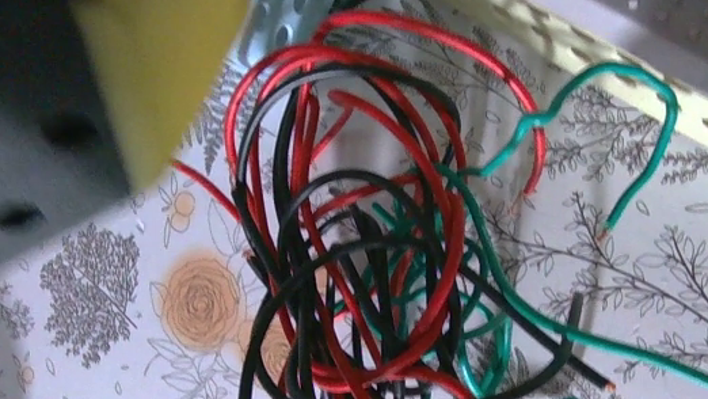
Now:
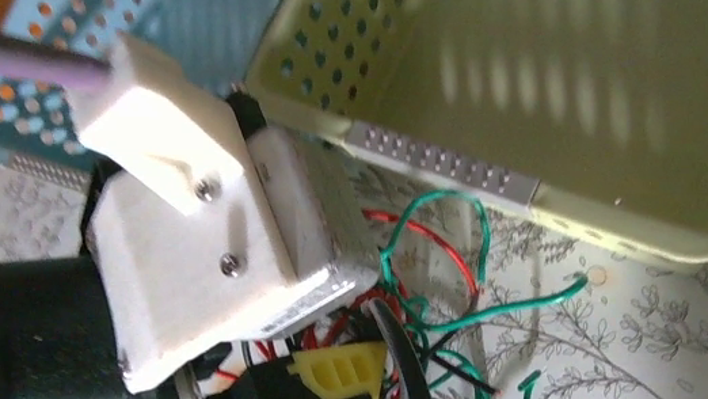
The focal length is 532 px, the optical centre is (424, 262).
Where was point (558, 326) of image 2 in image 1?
[665, 274]
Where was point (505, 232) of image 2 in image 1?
[609, 127]
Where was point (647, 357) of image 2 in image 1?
out of view
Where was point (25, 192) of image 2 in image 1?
out of view
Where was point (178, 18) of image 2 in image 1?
out of view
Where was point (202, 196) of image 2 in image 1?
out of view
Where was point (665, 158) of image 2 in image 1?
out of view
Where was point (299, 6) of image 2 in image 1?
out of view
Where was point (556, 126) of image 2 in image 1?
out of view
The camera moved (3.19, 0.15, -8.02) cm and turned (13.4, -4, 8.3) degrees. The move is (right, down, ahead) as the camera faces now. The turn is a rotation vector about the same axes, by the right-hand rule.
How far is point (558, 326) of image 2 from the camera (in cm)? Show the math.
In image 1: (665, 274)
Lens distortion: small
With the camera's turn undone = (665, 274) rotated by (-13.4, 4, -8.3) degrees = (727, 363)
Parallax in x = 727 - 558 = 169 px
Pixels from centre = 727 - 424 = 303 px
Depth = (focal length × move right - pixels from centre × move ahead) / parallax = (532 × 3.19 - 303 × (-8.02)) / 169 = (1697.08 - (-2430.06)) / 169 = 4127.14 / 169 = 24.4 cm
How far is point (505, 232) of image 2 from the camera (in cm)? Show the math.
In image 1: (609, 127)
Lens distortion: small
With the camera's turn undone = (609, 127) rotated by (-13.4, 4, -8.3) degrees = (632, 225)
Parallax in x = 632 - 505 = 127 px
Pixels from centre = 632 - 424 = 208 px
Depth = (focal length × move right - pixels from centre × move ahead) / parallax = (532 × 3.19 - 208 × (-8.02)) / 127 = (1697.08 - (-1668.16)) / 127 = 3365.24 / 127 = 26.5 cm
